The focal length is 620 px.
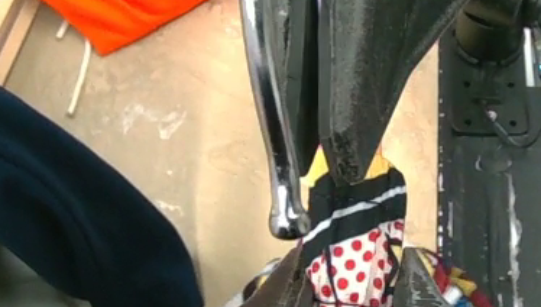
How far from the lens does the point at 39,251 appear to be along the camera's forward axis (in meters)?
0.381

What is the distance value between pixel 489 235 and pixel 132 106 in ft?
1.141

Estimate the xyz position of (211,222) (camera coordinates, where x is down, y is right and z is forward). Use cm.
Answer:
(5.8, -4.7, 54.8)

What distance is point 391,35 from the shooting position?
110mm

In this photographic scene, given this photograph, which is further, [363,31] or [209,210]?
[209,210]

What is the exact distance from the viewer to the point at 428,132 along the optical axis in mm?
549

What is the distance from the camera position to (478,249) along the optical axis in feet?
1.601

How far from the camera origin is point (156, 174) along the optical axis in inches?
22.72

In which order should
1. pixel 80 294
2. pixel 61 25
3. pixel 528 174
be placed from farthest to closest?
pixel 61 25 > pixel 528 174 > pixel 80 294

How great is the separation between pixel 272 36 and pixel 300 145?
1.8 centimetres

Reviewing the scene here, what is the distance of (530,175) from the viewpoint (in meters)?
0.505

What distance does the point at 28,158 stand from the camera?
33.0 centimetres

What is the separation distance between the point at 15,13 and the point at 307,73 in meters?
0.614

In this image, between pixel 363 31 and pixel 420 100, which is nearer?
pixel 363 31

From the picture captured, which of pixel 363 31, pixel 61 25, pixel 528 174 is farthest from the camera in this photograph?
pixel 61 25

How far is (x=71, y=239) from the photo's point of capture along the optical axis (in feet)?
1.264

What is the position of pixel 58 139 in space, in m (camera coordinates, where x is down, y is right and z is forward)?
(-0.007, -0.108, 0.352)

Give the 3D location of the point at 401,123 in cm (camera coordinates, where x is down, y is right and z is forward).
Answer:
(-2.7, 12.0, 55.9)

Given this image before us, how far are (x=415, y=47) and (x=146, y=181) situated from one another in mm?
478

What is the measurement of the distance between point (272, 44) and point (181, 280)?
432 mm

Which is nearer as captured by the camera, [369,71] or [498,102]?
[369,71]

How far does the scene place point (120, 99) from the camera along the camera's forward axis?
0.620 metres

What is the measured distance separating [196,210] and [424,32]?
1.475 ft
